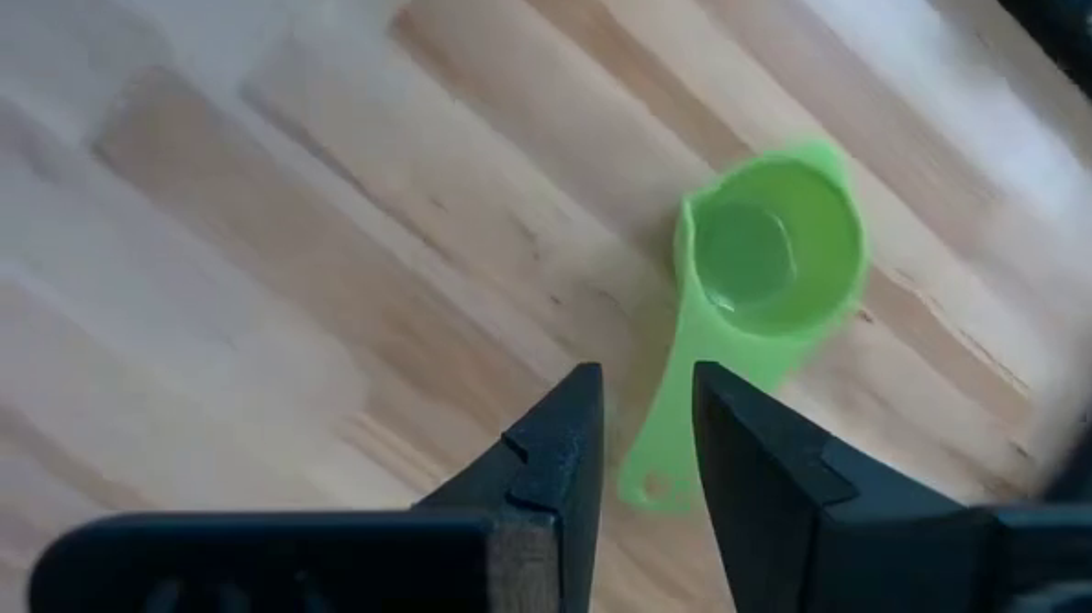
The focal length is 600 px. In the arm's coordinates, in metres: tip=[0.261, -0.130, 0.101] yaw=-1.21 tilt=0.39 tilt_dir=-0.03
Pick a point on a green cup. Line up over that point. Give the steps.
Green cup: pixel (768, 243)
Where the gripper would land: (578, 334)
Gap right in the image ≈ 0.071 m
Gap up in the image ≈ 0.035 m
Image right, in the arm's axes = (cos(yaw), sin(yaw)) = (cos(-1.21), sin(-1.21)) = (0.353, -0.936)
Image up, in the arm's axes = (-sin(yaw), cos(yaw)) = (0.936, 0.353)
Move = gap right * image right + gap up * image up = 0.071 * (0.353, -0.936) + 0.035 * (0.936, 0.353) = (0.058, -0.054) m
Goal = tip + move = (0.261, -0.130) + (0.058, -0.054) = (0.319, -0.184) m
Distance to move = sqrt(0.058^2 + (-0.054)^2) = 0.079 m
Lined up before moving (within 0.02 m)? 0.079 >= 0.02, so no
